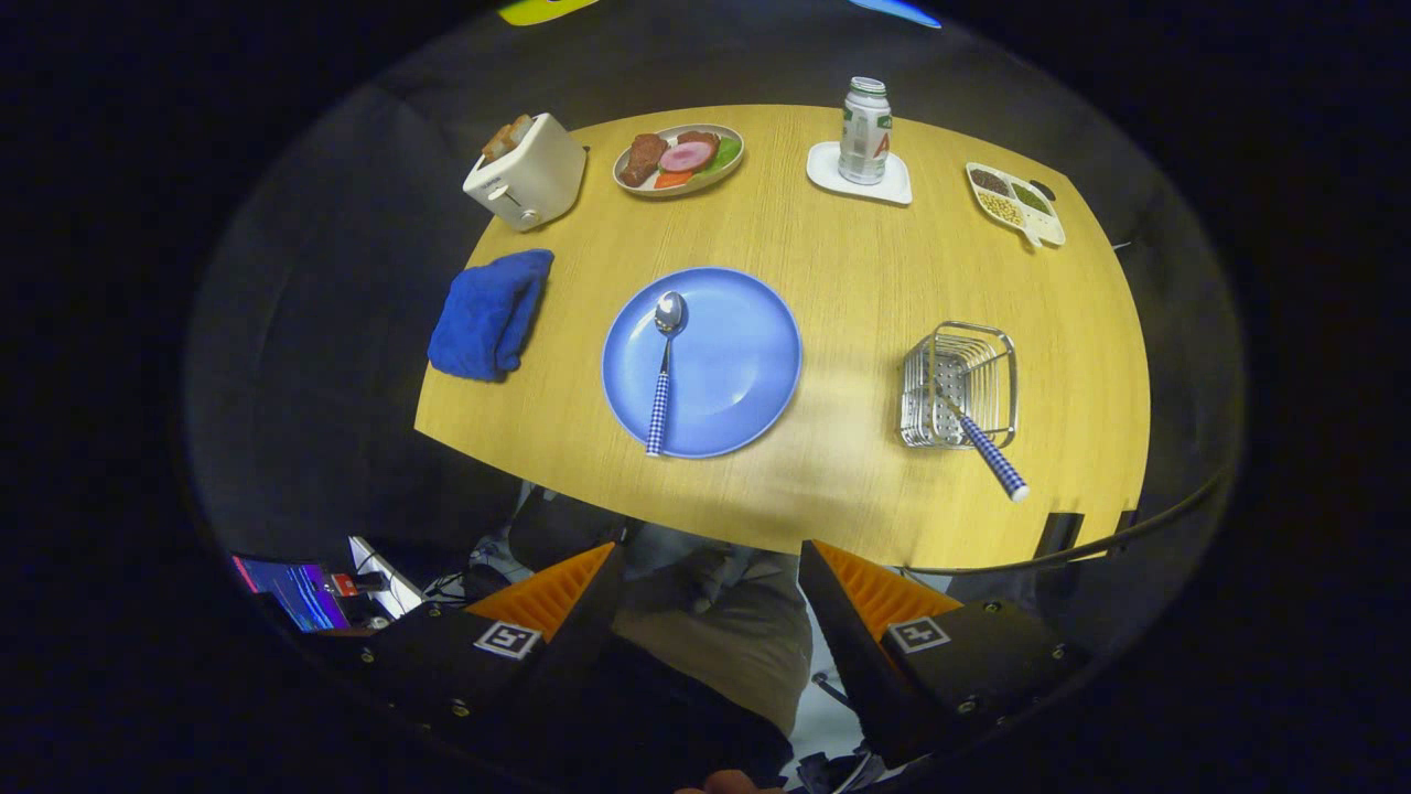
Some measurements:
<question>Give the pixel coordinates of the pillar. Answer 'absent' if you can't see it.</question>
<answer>absent</answer>
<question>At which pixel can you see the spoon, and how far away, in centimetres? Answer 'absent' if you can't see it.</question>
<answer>x=663, y=369, 35cm</answer>
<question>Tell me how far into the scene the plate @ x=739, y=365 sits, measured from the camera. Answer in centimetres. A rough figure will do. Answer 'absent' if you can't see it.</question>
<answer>about 35cm</answer>
